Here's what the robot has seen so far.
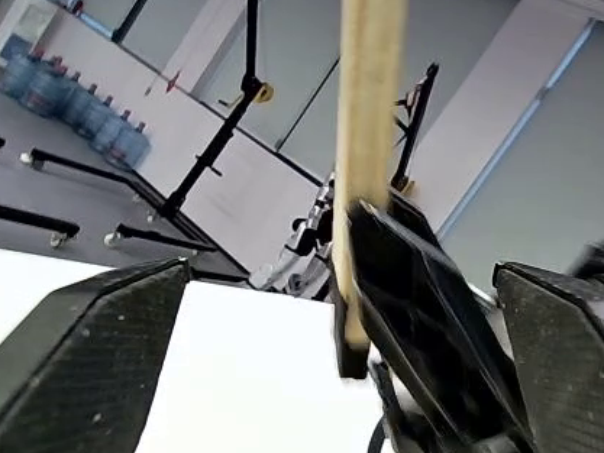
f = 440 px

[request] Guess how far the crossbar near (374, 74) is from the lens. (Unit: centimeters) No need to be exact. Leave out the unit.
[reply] 12
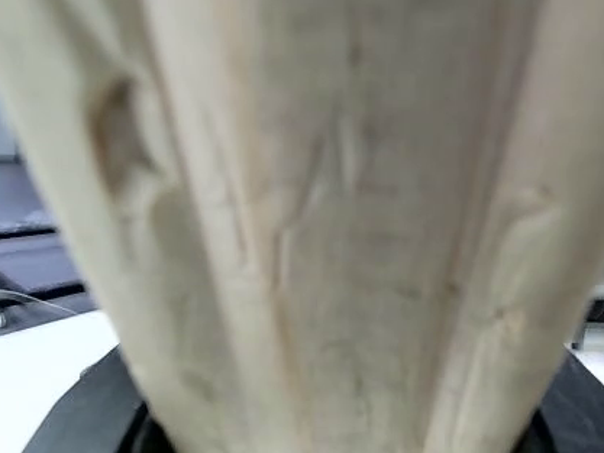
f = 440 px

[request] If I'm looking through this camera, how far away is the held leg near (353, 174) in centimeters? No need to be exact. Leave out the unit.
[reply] 4
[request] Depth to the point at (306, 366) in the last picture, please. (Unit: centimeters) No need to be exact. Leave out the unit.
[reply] 5
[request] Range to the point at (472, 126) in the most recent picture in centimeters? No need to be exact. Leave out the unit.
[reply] 3
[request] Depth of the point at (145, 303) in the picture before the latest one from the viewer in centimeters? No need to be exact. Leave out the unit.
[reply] 8
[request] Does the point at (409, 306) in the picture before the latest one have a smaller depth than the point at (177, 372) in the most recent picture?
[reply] No
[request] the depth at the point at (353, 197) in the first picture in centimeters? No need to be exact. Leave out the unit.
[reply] 13
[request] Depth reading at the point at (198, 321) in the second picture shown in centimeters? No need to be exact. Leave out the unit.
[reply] 5
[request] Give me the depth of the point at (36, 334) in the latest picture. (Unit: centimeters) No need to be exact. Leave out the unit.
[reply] 51
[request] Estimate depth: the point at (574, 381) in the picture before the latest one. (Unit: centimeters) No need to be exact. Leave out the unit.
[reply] 6
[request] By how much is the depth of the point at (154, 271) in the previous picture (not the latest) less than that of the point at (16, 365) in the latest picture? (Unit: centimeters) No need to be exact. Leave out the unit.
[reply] 36
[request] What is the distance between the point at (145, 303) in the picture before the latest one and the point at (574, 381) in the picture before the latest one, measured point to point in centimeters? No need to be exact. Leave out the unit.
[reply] 7
